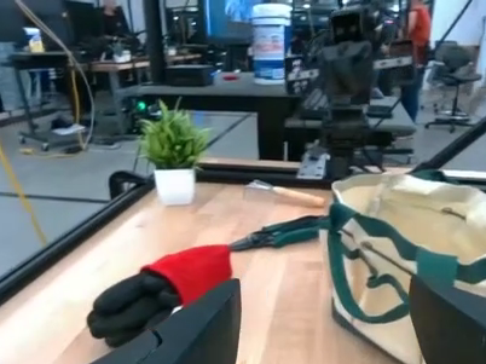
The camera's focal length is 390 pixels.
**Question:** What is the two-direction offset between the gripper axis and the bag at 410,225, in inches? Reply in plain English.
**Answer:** To center the bag at 410,225 on the tool axis, the gripper moves 4.6 inches right and 3.4 inches down.

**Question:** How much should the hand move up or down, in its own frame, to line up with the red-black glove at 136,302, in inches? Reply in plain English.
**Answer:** The up/down move of the end effector in its own frame that lines it up with the red-black glove at 136,302 is 5.4 inches down.

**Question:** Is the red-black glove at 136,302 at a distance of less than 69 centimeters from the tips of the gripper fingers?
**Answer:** Yes

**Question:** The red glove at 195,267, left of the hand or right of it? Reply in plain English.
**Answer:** In the photo, the red glove at 195,267 is found to the left of the gripper.

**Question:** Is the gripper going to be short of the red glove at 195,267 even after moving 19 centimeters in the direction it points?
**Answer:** Yes

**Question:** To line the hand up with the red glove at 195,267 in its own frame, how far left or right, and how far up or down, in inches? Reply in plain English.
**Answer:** The alignment correction needed for the red glove at 195,267 in the gripper's frame is 4.1 inches left and 5.0 inches down.

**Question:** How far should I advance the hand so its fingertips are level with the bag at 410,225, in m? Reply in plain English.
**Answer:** The remaining forward travel before the fingers are even with the bag at 410,225 is 0.284 meters.

